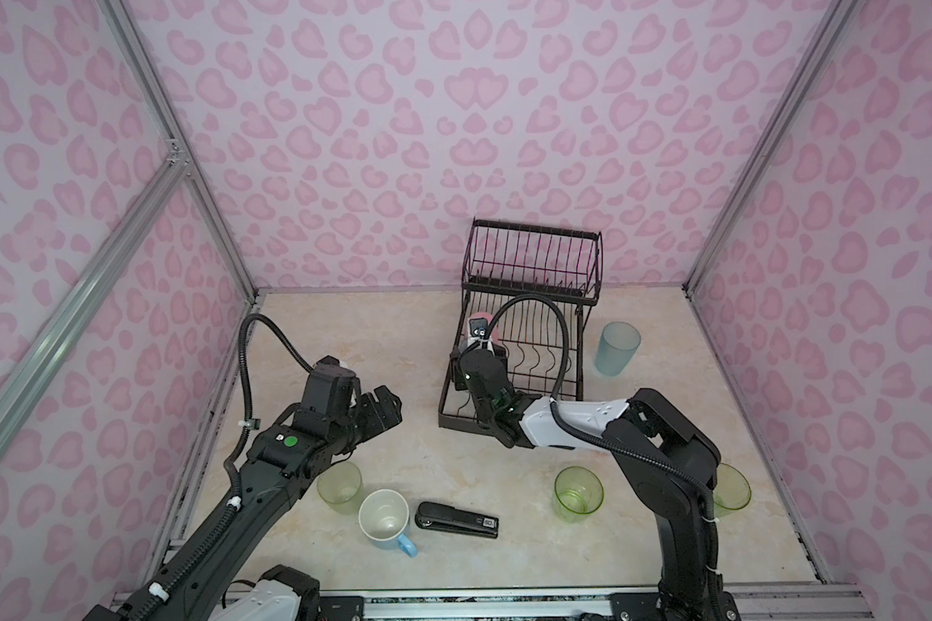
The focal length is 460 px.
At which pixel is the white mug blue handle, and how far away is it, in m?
(384, 516), 0.849 m
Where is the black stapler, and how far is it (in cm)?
(440, 517), 80.7 cm
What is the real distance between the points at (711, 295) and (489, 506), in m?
0.810
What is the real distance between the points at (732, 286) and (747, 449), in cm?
39.9
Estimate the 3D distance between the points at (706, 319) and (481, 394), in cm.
79.6
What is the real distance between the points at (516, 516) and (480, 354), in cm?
32.8
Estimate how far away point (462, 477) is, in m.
0.907
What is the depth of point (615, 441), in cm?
52.5
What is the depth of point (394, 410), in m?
0.725
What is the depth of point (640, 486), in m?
0.542
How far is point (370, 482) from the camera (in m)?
0.900
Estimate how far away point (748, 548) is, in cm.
82.0
